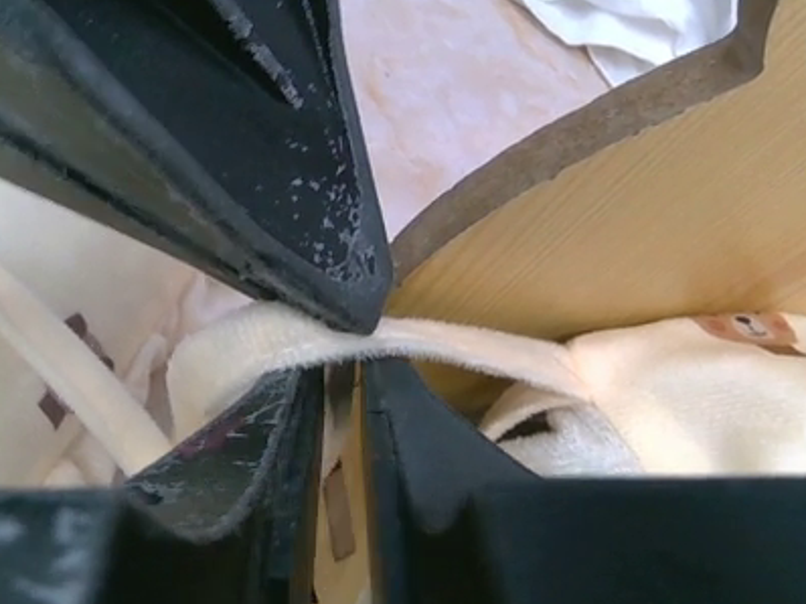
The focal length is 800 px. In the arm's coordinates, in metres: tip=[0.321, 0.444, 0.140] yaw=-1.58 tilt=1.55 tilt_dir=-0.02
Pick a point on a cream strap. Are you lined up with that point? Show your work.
Cream strap: at (5, 303)
Spot straight below the gripper: (346, 347)
Error right in the picture ≈ -0.061 m
Error up in the picture ≈ 0.030 m
Picture right, in the arm's axes = (cos(yaw), sin(yaw)) = (cos(-1.58), sin(-1.58)) = (-0.009, -1.000)
Picture up, in the arm's axes = (-sin(yaw), cos(yaw)) = (1.000, -0.009)
Move = error right × picture right + error up × picture up = -0.061 × (-0.009, -1.000) + 0.030 × (1.000, -0.009) = (0.031, 0.061) m
New position = tip + move = (0.321, 0.444) + (0.031, 0.061) = (0.352, 0.505) m
Distance to move = √(0.031² + 0.061²) = 0.068 m
Lined up (within 0.02 m)? 0.068 ≥ 0.02, so no
